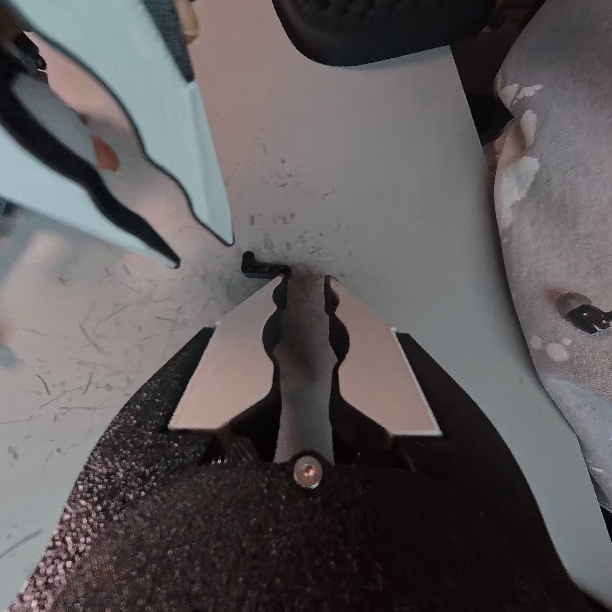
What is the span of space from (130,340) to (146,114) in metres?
0.124

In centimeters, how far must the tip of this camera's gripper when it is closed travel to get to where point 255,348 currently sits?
7.3

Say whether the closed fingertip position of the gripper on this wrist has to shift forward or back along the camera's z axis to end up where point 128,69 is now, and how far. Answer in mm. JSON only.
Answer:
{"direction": "back", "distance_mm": 85}

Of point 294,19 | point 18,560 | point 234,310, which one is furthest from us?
point 294,19

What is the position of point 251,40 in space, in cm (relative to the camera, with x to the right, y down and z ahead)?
(-4.5, -21.8, 21.2)

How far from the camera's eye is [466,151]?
19.5cm

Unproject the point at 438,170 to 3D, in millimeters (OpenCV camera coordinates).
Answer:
(98, -100, 190)

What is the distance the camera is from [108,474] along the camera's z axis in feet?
0.178

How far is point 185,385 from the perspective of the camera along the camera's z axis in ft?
0.243

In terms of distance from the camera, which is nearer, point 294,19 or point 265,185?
point 265,185

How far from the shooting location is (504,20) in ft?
0.759

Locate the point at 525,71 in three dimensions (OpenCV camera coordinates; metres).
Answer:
(0.133, -0.142, 0.156)

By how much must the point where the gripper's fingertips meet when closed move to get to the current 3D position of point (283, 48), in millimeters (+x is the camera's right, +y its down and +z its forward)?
(-19, -197, 59)

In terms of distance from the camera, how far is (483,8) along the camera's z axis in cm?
21.2

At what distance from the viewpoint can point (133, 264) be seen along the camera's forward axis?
164mm

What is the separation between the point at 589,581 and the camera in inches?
5.24

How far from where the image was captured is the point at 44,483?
13.4 centimetres

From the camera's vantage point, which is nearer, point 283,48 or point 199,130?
point 199,130

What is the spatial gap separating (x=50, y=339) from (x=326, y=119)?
23.8cm

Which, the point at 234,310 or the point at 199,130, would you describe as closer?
the point at 199,130

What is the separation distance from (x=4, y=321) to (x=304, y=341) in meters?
0.179

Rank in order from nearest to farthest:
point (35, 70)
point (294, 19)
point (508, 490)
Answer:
point (508, 490) < point (35, 70) < point (294, 19)

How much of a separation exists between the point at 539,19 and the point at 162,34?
0.219 meters

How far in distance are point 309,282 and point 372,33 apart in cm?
20.4

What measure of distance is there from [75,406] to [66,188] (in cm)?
12.3

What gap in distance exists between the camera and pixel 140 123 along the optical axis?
0.077 m

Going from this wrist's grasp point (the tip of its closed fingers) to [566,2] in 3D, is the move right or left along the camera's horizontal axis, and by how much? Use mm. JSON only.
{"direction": "right", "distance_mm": 141}
